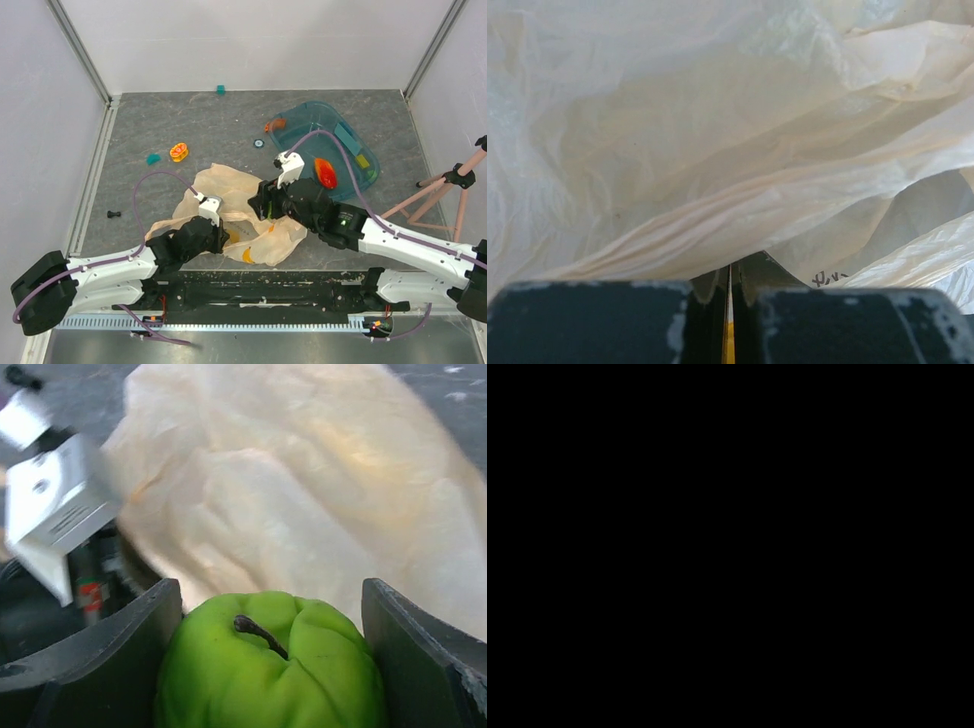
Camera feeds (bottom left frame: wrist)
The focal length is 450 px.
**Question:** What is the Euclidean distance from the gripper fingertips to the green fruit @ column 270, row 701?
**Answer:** about 5.8 centimetres

